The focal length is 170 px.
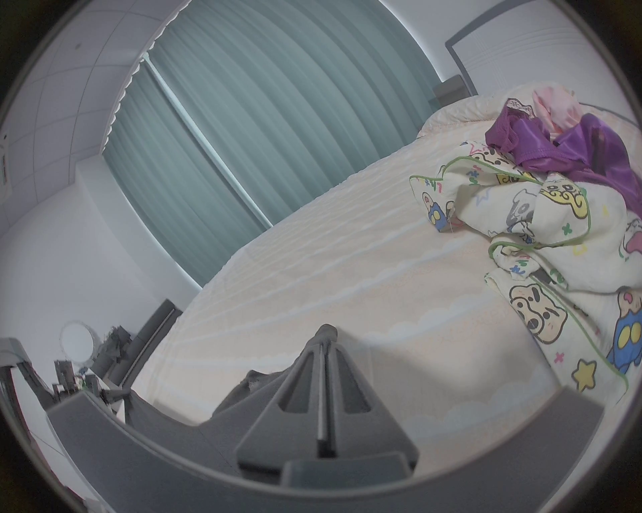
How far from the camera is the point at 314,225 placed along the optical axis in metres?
0.555

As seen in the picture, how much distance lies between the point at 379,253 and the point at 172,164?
2.018 metres

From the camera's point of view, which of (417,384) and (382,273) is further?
(382,273)

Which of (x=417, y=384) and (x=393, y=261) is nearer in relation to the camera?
(x=417, y=384)

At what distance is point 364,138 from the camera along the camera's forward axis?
108.0cm

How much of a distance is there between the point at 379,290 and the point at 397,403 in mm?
117

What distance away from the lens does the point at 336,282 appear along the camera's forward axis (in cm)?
24.9

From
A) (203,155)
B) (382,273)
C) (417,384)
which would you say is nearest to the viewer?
(417,384)

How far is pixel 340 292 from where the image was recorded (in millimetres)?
226

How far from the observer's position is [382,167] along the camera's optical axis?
0.670m

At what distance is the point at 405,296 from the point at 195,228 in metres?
2.074

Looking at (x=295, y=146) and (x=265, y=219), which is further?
(x=265, y=219)

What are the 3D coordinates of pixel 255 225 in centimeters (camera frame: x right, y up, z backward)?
(-60.6, 28.9, -154.9)

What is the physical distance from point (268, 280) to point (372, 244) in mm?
273

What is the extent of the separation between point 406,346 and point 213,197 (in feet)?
5.927

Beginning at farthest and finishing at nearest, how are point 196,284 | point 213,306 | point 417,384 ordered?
point 196,284, point 213,306, point 417,384

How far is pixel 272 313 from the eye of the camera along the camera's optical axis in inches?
11.25

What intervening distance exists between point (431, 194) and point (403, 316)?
0.437ft

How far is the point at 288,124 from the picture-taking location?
42.00 inches

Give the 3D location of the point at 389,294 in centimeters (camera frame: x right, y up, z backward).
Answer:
(7.3, -4.0, -17.5)

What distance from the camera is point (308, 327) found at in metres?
0.209

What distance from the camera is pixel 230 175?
1.311 metres

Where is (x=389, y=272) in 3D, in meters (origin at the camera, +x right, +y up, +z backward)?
(0.083, -0.019, -0.200)
